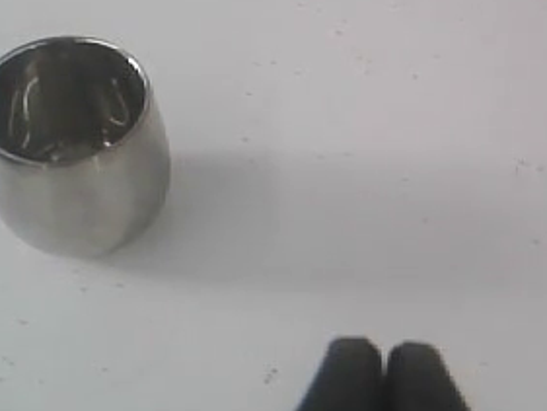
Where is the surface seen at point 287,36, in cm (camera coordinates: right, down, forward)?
(0.7, -9.1, 51.5)

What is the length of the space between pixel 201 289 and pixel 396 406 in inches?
12.92

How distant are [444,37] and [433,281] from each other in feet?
0.508

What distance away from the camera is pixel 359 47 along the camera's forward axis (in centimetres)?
50.9

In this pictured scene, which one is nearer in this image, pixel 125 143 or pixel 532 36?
pixel 125 143

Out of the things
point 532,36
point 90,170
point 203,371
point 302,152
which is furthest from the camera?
point 532,36

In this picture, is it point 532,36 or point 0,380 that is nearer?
point 0,380

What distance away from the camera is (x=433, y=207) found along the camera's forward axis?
449 mm

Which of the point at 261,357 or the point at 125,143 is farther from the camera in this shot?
the point at 261,357

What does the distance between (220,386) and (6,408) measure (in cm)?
8.3

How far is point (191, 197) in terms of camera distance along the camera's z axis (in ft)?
1.491

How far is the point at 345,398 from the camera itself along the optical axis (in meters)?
0.103

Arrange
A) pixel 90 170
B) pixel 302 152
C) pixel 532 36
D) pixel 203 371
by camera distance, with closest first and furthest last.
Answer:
pixel 90 170 → pixel 203 371 → pixel 302 152 → pixel 532 36

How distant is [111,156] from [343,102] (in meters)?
0.149

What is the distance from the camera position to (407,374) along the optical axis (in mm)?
110

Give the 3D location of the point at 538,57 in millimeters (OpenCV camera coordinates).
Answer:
(143, -80, 505)

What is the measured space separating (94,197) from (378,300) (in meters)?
0.128

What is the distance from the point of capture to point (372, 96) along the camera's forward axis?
1.605 feet

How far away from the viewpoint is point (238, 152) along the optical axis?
470 mm

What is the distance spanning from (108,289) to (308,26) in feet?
0.606

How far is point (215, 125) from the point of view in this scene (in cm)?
48.0

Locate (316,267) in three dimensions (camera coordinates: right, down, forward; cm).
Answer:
(1.9, 2.8, 43.2)

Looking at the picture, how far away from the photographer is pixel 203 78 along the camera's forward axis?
49.7 cm
